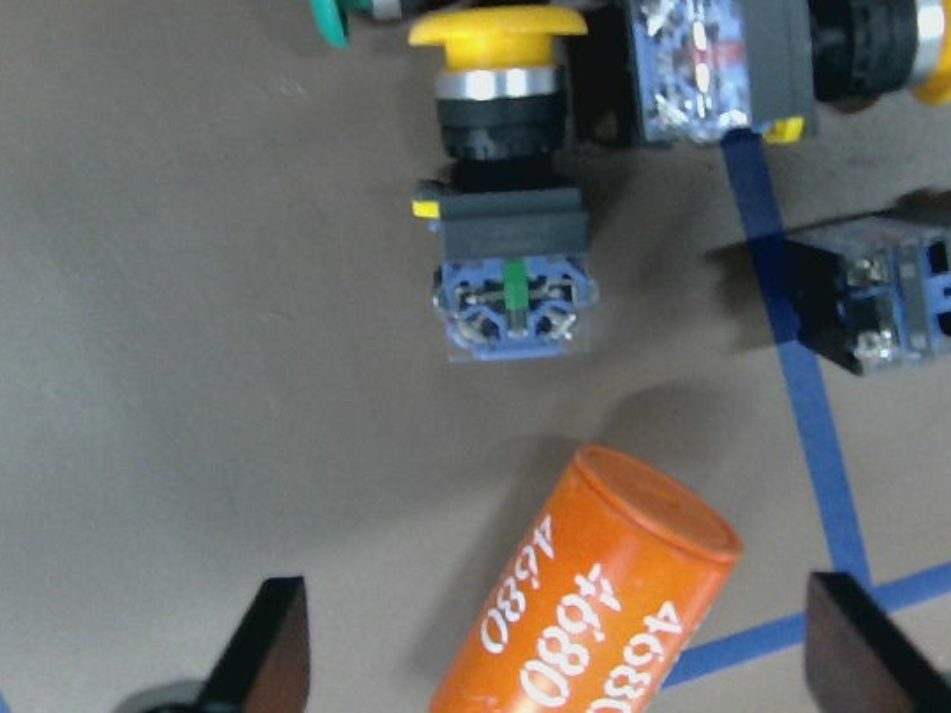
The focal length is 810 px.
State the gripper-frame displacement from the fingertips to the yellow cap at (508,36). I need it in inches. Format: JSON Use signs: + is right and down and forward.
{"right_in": -0.4, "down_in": -4.3, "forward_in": 0.7}
